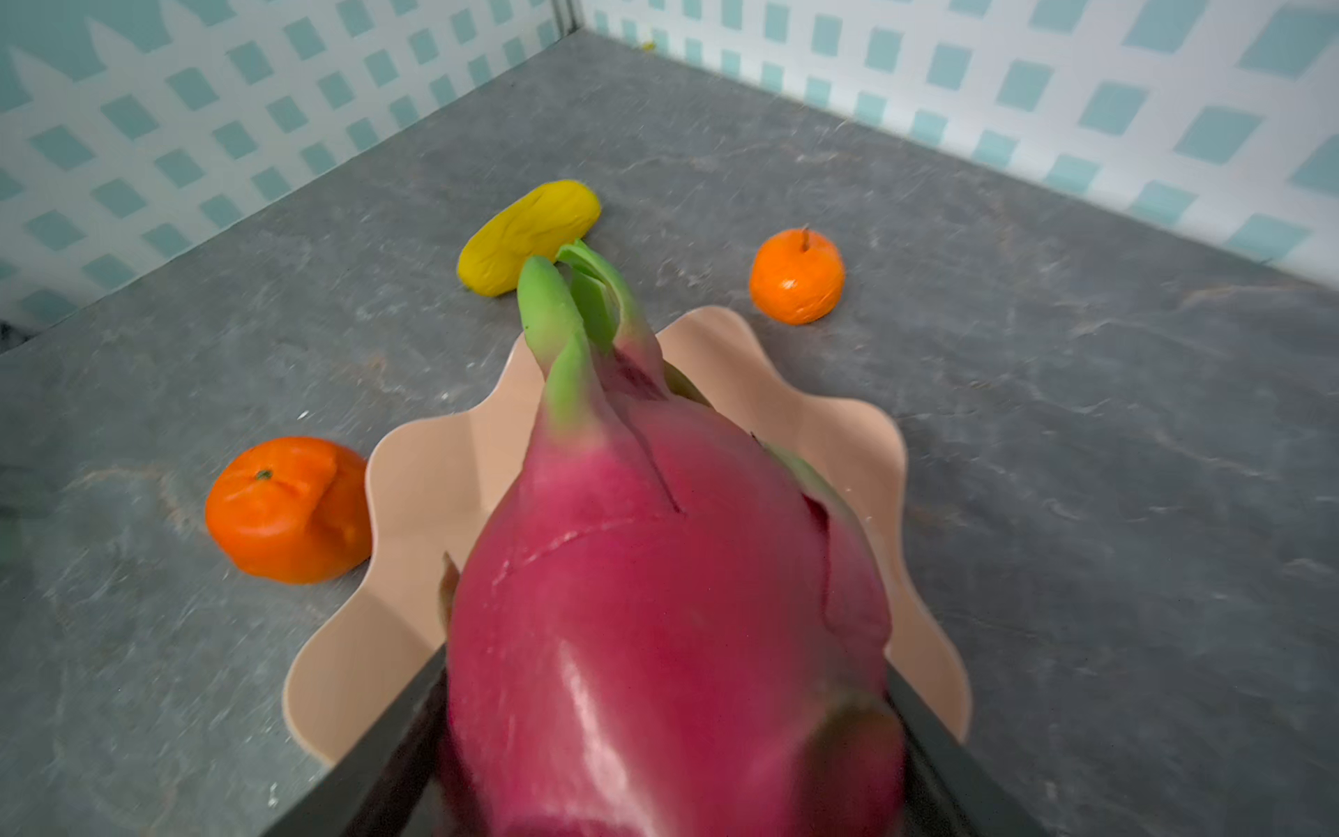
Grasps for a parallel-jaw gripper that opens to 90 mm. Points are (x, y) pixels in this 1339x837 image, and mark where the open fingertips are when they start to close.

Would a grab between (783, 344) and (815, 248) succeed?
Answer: Yes

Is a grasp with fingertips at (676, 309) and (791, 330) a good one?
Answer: No

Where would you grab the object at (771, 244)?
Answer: [[735, 287], [856, 297]]

